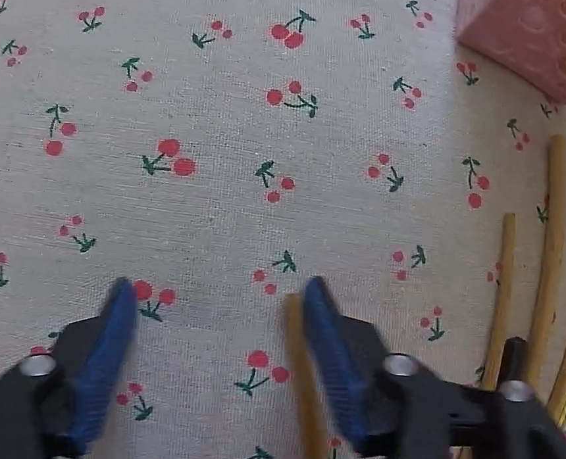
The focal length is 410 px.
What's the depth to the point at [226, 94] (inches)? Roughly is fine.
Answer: Somewhere near 5 inches.
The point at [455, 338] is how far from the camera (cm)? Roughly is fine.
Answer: About 13 centimetres from the camera.
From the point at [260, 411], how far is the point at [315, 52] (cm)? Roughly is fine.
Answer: Estimated: 12 centimetres.
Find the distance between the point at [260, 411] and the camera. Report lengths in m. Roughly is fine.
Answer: About 0.12 metres.
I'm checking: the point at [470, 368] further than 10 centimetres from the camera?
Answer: Yes
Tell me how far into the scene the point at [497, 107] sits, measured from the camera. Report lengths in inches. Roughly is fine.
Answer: 6 inches.
